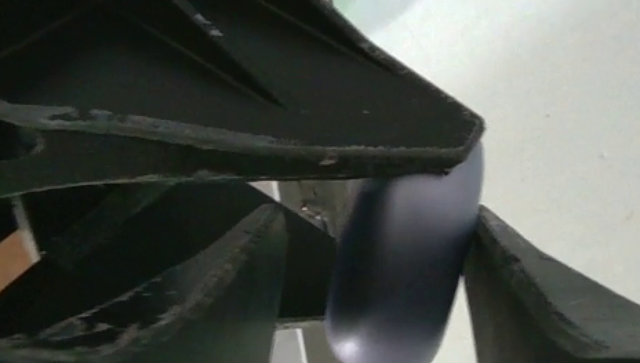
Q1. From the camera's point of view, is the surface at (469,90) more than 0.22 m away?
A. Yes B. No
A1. A

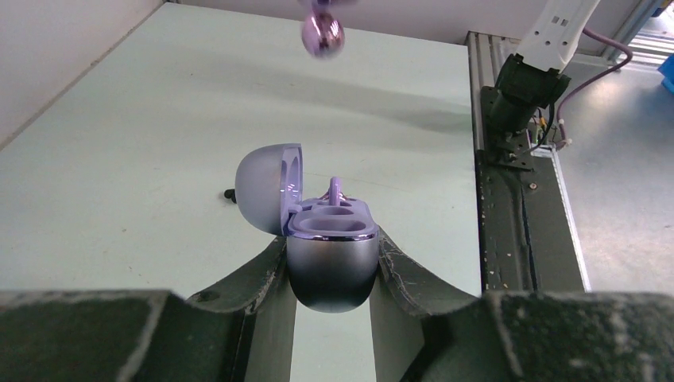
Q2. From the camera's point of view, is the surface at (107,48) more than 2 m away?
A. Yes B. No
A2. B

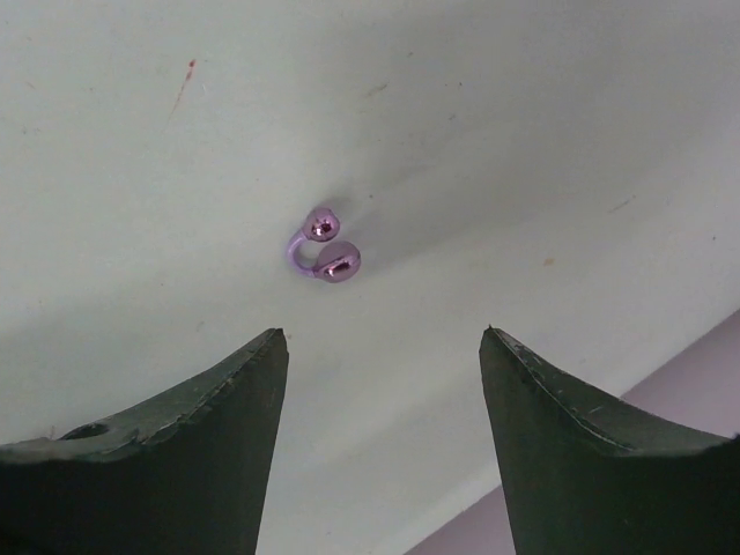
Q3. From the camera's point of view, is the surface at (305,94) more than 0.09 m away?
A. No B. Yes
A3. B

